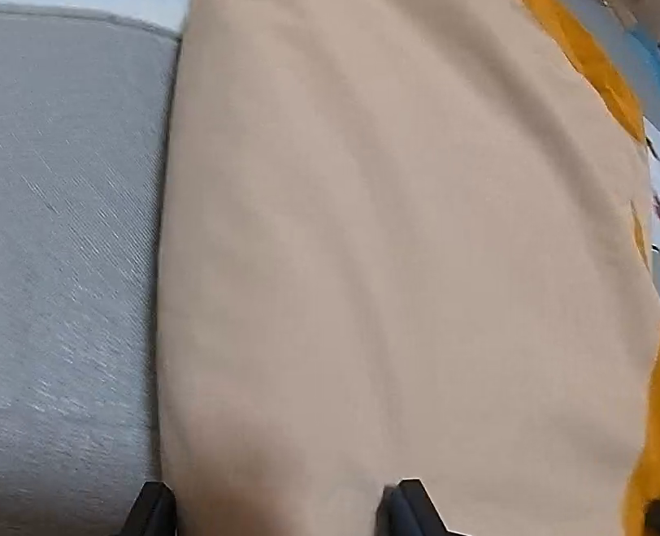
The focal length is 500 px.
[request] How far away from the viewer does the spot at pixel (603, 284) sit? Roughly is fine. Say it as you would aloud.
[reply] Twenty-one centimetres
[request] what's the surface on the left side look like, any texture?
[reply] It's grey with a fine, slightly streaky woven-looking texture.
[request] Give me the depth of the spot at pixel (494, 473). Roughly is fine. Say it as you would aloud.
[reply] Fifteen centimetres
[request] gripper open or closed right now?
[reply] Open, tips are apart
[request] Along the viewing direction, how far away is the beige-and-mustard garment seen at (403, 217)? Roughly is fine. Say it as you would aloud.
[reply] Sixteen centimetres
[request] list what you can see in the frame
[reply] A large piece of beige fabric with mustard parts along its right side, a grey surface on the left, and black gripper tips at the bottom.
